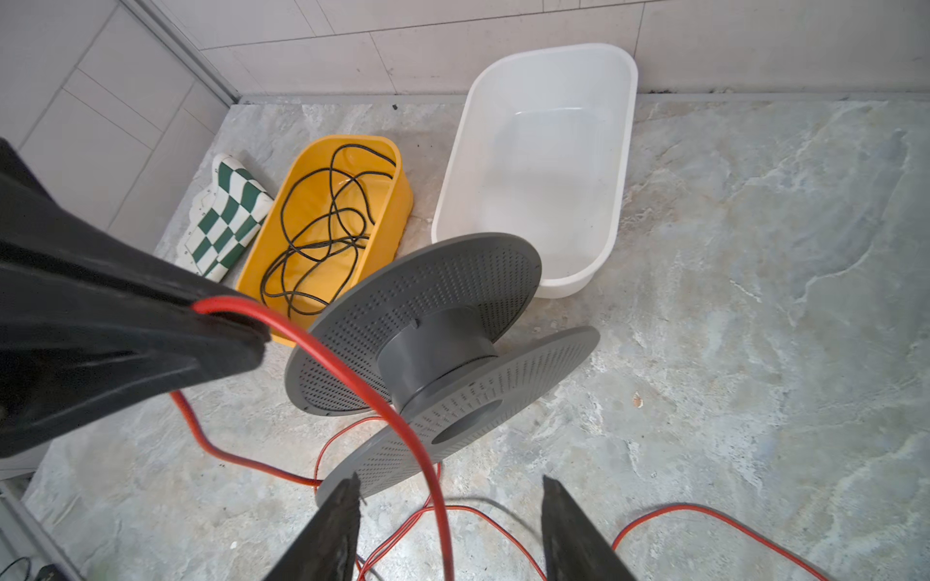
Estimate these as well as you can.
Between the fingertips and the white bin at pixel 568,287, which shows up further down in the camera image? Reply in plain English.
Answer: The fingertips are further down in the camera image.
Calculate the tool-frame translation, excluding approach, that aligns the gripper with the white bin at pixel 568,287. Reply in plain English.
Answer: In the gripper's own frame, pointing the fingers straight at the white bin at pixel 568,287 calls for a shift of 0.108m to the right and 0.022m down.
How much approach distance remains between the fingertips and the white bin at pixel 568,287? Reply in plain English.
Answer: Depth-wise, along the approach, the white bin at pixel 568,287 lies in front of the fingers by 0.199m.
